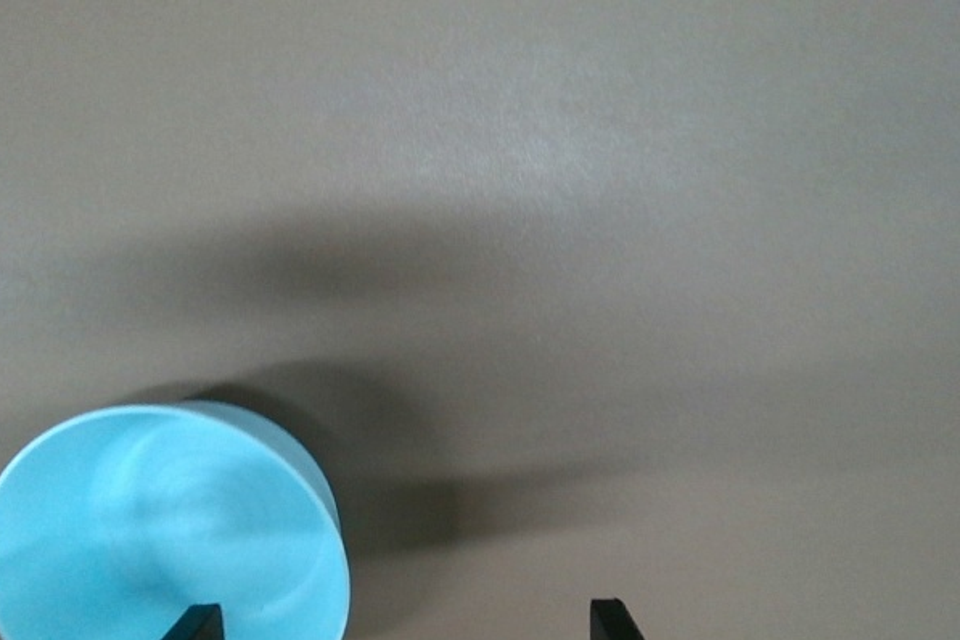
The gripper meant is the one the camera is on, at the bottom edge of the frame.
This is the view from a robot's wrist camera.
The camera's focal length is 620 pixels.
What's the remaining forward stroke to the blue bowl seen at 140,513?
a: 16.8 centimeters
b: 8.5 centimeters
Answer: b
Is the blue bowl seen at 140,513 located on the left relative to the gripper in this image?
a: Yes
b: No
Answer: a
